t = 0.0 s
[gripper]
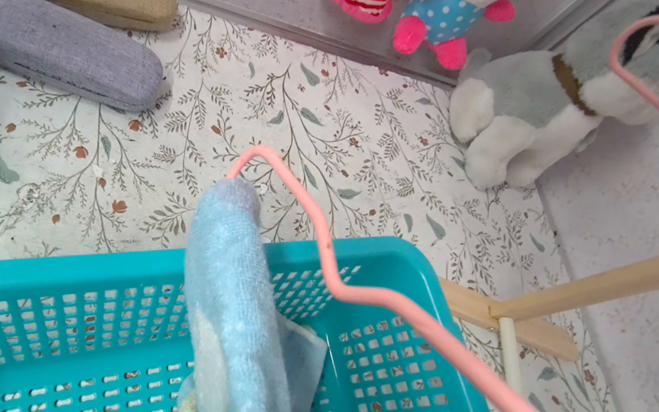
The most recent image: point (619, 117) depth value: 50.8 cm
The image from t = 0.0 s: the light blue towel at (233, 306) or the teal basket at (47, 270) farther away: the teal basket
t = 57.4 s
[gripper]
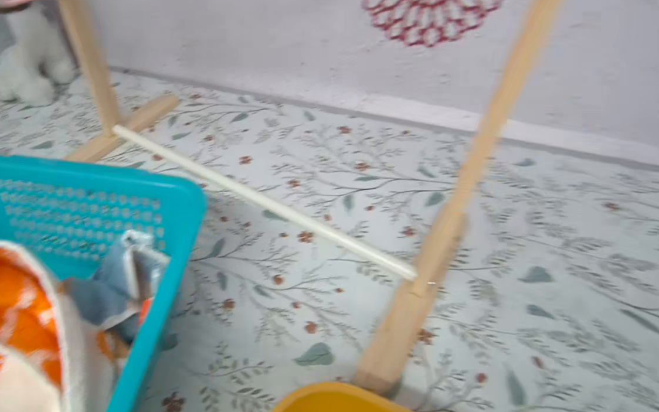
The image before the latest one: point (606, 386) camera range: 53.3 cm
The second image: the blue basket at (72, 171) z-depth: 30.7 cm
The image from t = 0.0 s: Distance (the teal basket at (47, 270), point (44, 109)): 20.5 cm
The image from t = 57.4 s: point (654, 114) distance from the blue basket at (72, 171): 66.0 cm
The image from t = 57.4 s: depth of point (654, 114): 57.5 cm
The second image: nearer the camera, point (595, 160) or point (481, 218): point (481, 218)
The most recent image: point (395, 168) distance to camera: 52.4 cm
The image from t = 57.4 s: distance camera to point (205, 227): 42.0 cm
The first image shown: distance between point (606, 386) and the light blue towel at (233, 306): 54.8 cm
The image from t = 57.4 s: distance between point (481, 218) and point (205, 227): 29.9 cm
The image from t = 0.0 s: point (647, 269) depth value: 36.3 cm
